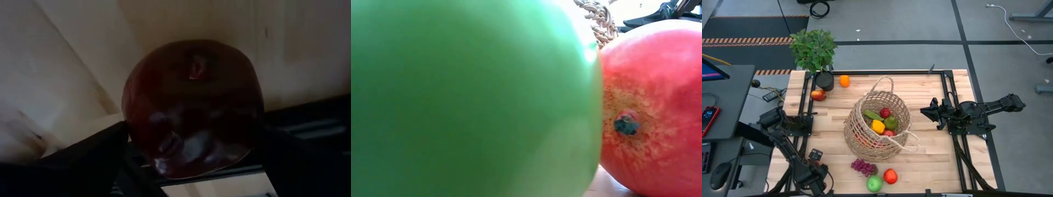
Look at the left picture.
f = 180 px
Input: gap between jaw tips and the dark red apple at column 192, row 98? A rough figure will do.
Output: 3 centimetres
